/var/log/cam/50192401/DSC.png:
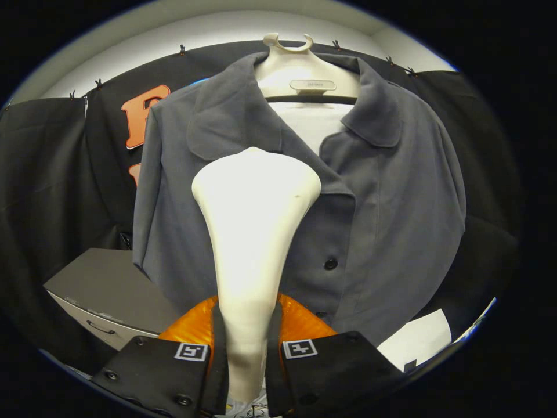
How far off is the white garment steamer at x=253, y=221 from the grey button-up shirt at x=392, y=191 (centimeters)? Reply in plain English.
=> The vector from the grey button-up shirt at x=392, y=191 to the white garment steamer at x=253, y=221 has a length of 16.0 cm.
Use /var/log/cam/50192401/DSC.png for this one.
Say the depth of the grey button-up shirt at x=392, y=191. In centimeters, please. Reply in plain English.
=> The grey button-up shirt at x=392, y=191 is at a depth of 18.0 cm.
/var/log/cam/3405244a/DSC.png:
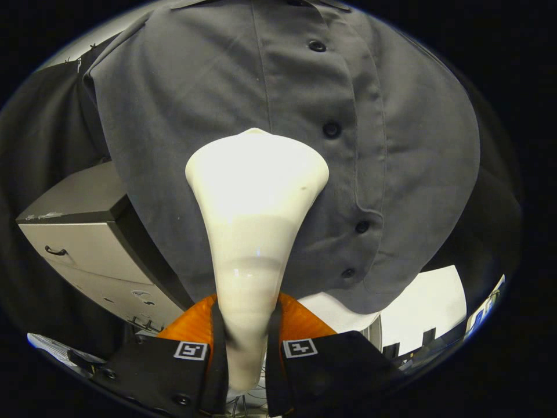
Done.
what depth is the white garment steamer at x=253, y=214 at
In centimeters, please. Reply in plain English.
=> The camera is separated from the white garment steamer at x=253, y=214 by 10.4 cm.
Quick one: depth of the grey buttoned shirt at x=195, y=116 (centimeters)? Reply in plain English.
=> The z-distance from the camera to the grey buttoned shirt at x=195, y=116 is 11.8 cm.
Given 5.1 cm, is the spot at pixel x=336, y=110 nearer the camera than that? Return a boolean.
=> False
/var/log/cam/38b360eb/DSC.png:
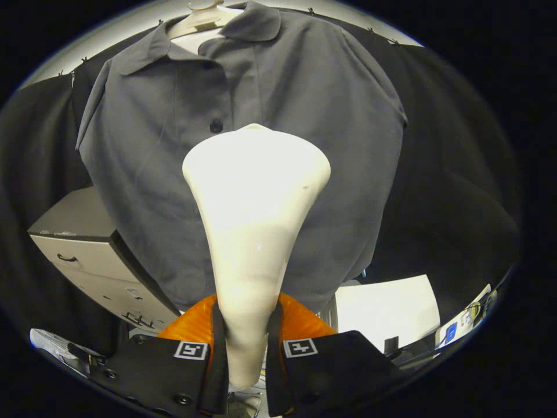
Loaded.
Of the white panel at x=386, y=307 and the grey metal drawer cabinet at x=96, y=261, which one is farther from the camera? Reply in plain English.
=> Between the grey metal drawer cabinet at x=96, y=261 and the white panel at x=386, y=307, the one lying at greater depth is the white panel.
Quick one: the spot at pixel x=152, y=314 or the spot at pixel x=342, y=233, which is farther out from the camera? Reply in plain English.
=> Of the spot at pixel x=342, y=233 and the spot at pixel x=152, y=314, the one sitting further away is the spot at pixel x=152, y=314.
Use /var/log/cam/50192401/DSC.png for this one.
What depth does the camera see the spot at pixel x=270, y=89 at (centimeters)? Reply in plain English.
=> The spot at pixel x=270, y=89 is at a depth of 16.5 cm.
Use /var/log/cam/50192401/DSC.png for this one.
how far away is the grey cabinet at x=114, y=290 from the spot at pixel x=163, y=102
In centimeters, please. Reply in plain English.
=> As the crow flies, the spot at pixel x=163, y=102 to the grey cabinet at x=114, y=290 is 46.0 cm.
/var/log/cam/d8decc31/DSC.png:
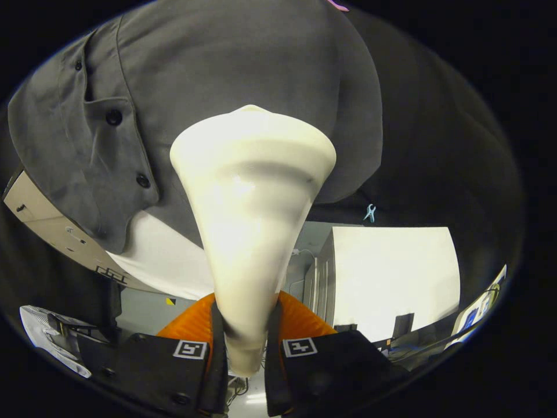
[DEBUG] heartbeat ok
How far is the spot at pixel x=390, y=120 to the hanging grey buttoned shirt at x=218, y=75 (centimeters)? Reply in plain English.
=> From the spot at pixel x=390, y=120 to the hanging grey buttoned shirt at x=218, y=75 it is 84.8 cm.
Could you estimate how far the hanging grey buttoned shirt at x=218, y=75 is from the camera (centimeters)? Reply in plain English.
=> Looking through the camera, the hanging grey buttoned shirt at x=218, y=75 is about 8.5 cm away.
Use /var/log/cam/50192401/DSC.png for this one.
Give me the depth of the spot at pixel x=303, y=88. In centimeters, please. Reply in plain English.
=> Seen from the camera, the spot at pixel x=303, y=88 lies at a depth of 16.2 cm.
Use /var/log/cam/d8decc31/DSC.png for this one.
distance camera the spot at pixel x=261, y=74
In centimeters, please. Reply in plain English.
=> The depth at the spot at pixel x=261, y=74 is 8.7 cm.
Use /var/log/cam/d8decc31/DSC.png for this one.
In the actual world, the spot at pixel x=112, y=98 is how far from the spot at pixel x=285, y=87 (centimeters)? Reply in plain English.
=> The distance from the spot at pixel x=112, y=98 to the spot at pixel x=285, y=87 is 13.0 cm.
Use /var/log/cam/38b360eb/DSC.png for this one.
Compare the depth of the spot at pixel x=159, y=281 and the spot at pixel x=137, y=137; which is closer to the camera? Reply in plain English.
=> Comparing how far the spot at pixel x=159, y=281 and the spot at pixel x=137, y=137 are from the camera, the nearer is the spot at pixel x=137, y=137.
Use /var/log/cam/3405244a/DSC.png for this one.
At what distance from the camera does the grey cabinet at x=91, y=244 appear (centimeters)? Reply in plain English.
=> The grey cabinet at x=91, y=244 is at a depth of 17.0 cm.
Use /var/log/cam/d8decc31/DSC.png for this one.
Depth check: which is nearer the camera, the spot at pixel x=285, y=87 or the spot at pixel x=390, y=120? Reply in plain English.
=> Looking at the spot at pixel x=285, y=87 and the spot at pixel x=390, y=120, the camera sits closer to the spot at pixel x=285, y=87.
